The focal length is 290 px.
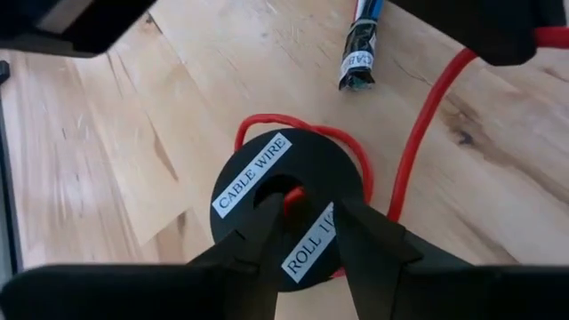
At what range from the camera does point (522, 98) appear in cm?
13.1

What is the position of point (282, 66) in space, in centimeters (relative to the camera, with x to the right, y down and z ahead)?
(-0.1, -5.9, 18.5)

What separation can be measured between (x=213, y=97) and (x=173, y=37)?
0.078m

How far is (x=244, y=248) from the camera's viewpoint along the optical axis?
0.214 ft

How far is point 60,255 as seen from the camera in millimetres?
203

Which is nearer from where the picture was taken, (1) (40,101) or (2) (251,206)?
(2) (251,206)

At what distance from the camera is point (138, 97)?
0.738 feet

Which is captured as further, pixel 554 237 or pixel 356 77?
pixel 356 77

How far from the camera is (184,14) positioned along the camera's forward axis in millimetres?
237

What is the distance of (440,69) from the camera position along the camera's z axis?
14.8 cm

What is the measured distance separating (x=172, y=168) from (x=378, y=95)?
0.443 ft

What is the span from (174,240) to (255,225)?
0.380 feet

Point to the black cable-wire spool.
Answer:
(289, 199)

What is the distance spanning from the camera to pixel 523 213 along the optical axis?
11.8 cm

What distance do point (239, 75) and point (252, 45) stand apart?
23mm

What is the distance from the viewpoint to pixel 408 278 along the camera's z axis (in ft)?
0.194

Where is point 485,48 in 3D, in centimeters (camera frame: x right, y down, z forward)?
(5.3, -2.9, 7.5)

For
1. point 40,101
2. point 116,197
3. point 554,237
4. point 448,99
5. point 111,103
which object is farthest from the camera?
point 40,101
